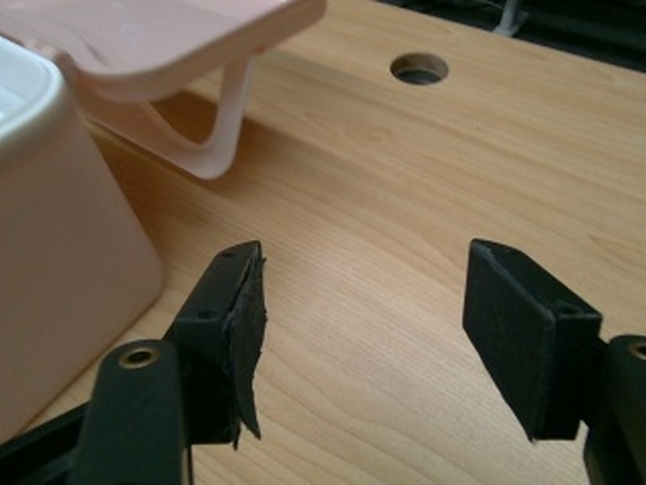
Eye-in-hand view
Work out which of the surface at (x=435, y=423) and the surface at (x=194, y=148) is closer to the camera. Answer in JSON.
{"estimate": "surface at (x=435, y=423)"}
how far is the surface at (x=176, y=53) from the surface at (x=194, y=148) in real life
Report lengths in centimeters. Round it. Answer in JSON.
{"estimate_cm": 7}
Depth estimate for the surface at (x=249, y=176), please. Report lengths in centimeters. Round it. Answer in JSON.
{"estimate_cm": 31}
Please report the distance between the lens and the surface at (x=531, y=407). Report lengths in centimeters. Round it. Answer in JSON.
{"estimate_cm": 7}
